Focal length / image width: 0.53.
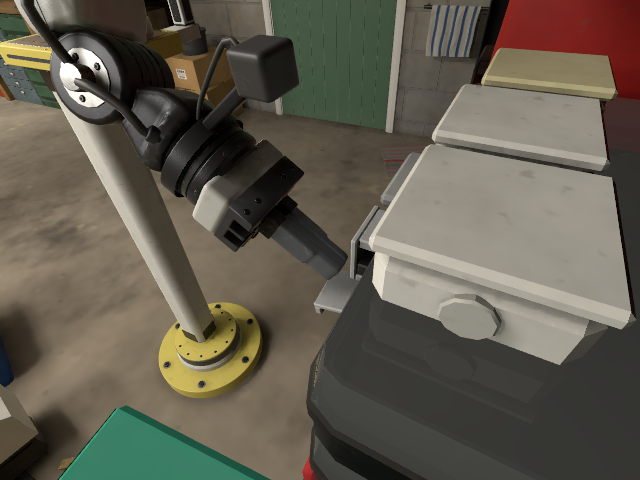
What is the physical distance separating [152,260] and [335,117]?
2077 millimetres

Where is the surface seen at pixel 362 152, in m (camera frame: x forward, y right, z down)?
(2.318, 0.284, -0.585)

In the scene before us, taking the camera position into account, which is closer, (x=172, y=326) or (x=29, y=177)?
(x=172, y=326)

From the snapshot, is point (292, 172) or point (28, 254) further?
point (28, 254)

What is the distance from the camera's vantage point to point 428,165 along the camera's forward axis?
0.530 ft

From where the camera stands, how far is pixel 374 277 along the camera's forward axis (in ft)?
0.49

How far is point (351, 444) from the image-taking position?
0.14m

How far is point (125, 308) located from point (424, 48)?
2142 millimetres

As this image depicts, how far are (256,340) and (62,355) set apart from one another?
73.0cm

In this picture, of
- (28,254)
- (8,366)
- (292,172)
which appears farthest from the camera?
(28,254)

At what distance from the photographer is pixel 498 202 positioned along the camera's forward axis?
13.9 centimetres

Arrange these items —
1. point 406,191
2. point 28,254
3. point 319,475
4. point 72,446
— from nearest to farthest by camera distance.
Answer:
point 406,191, point 319,475, point 72,446, point 28,254

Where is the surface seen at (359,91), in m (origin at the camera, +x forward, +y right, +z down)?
(2.440, 0.278, -1.044)

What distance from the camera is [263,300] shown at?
4.709 feet

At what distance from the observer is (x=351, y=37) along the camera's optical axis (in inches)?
88.17

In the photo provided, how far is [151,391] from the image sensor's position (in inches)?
46.07

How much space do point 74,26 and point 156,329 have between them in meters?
1.34

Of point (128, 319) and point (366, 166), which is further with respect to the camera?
point (366, 166)

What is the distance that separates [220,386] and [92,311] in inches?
27.95

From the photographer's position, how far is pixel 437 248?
0.397 feet

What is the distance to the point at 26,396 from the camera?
1176 mm

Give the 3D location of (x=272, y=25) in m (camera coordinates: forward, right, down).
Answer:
(2.417, -0.331, -1.494)

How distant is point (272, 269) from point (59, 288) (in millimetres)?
941
